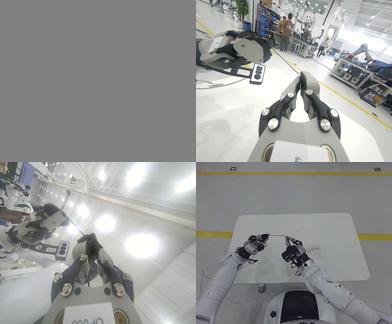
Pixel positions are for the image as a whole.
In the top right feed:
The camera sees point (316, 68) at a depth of 3.5 m.
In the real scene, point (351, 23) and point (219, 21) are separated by 8.2 m, point to point.
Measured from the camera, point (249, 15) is 4.0 m away.
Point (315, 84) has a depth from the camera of 0.1 m.
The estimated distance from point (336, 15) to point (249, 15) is 5.9 m.
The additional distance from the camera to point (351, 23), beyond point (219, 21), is 1.6 m.
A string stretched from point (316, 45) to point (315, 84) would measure 5.0 m.
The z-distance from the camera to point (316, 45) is 4.5 m.
